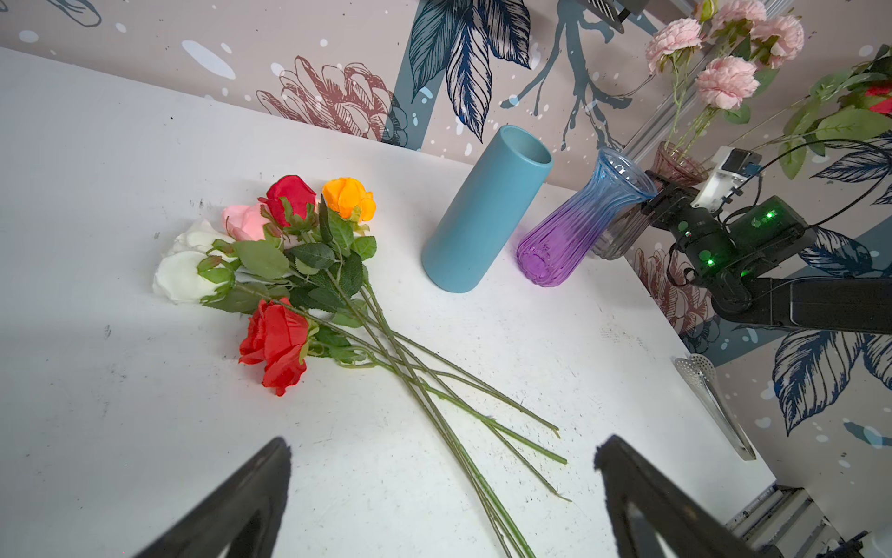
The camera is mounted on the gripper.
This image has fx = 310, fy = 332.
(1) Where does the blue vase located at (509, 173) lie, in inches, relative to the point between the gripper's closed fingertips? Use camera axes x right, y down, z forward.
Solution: (2.8, -5.9, 9.7)
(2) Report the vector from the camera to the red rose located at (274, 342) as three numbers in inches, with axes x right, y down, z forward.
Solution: (-5.9, 2.3, 10.8)
